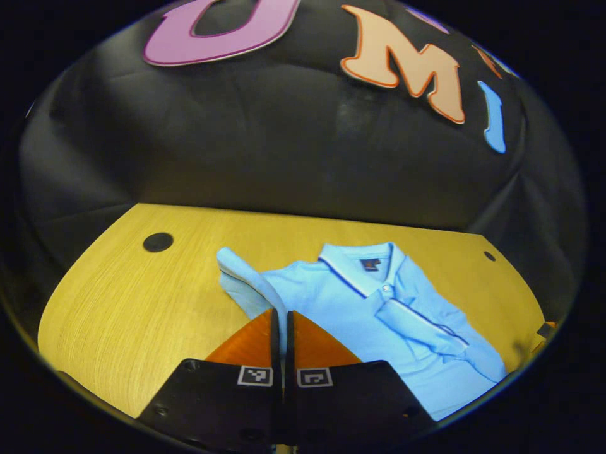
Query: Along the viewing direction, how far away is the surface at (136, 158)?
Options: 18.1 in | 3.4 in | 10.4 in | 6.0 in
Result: 10.4 in
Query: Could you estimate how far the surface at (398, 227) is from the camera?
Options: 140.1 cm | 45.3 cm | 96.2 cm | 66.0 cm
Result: 45.3 cm
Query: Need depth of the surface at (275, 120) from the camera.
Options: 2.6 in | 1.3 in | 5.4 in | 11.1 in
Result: 11.1 in
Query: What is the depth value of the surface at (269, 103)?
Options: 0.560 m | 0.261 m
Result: 0.261 m
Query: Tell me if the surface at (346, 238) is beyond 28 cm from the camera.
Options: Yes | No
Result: Yes
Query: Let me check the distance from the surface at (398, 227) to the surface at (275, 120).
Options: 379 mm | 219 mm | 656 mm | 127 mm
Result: 379 mm
